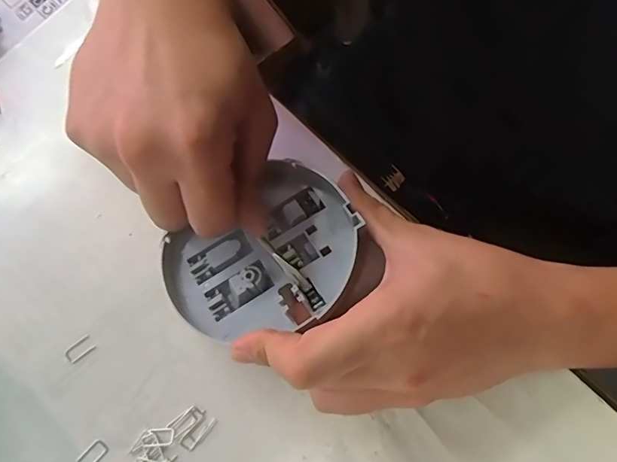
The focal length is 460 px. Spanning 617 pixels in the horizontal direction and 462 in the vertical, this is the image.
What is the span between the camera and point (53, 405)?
0.265m

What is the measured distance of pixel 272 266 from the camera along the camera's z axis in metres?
0.251

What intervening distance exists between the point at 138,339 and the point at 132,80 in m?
0.146

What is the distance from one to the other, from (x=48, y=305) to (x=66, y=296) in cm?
1.1

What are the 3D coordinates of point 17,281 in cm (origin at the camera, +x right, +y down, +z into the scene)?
(-16.9, 2.9, 28.4)

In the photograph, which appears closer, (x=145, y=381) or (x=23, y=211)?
(x=145, y=381)

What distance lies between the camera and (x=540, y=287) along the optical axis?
0.207 metres

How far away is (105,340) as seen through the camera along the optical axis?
27.3 centimetres

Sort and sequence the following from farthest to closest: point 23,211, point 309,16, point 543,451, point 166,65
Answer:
1. point 309,16
2. point 23,211
3. point 543,451
4. point 166,65

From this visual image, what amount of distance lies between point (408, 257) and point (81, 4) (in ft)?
0.936

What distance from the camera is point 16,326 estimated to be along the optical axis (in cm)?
27.7

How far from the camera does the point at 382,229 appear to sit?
23.9cm

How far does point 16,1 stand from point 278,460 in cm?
34.6

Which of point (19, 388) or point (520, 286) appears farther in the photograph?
point (19, 388)

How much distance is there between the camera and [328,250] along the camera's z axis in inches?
9.75

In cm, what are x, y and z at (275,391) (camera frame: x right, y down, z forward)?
(-1.8, 8.8, 25.5)

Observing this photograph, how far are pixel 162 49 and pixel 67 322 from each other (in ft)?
0.553

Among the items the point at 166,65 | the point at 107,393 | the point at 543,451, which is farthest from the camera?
the point at 107,393

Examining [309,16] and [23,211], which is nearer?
[23,211]

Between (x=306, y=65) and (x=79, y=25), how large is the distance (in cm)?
26.3

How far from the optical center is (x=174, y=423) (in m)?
0.257

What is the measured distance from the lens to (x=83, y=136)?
0.216 meters

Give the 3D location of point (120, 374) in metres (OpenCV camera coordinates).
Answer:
(-0.105, 0.080, 0.267)
